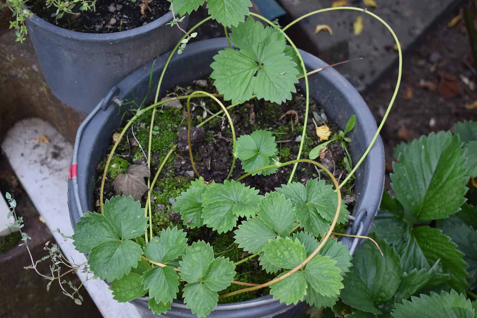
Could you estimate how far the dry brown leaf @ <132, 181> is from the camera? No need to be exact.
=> 68cm
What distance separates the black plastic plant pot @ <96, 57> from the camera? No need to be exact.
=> 69cm
